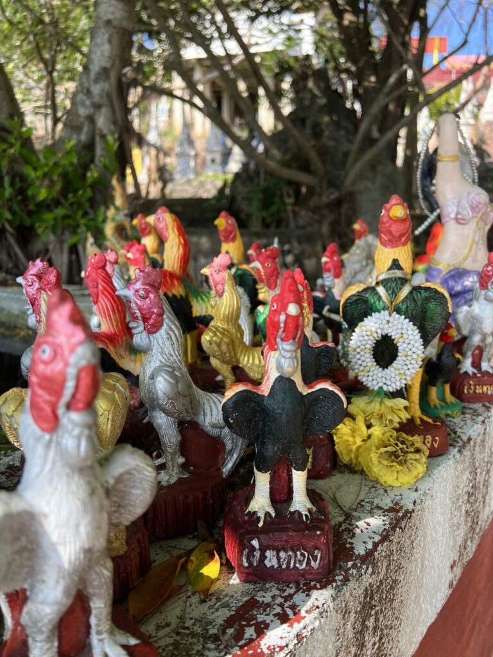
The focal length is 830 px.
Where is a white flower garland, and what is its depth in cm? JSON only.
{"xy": [404, 351], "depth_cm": 90.2}
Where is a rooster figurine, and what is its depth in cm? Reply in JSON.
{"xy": [282, 406], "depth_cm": 71.3}
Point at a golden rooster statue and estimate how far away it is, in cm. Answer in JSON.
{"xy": [228, 327], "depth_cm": 99.4}
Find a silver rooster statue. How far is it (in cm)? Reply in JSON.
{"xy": [171, 376], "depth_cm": 78.7}
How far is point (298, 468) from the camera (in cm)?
72.6
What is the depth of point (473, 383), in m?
1.07
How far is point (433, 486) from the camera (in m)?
0.87
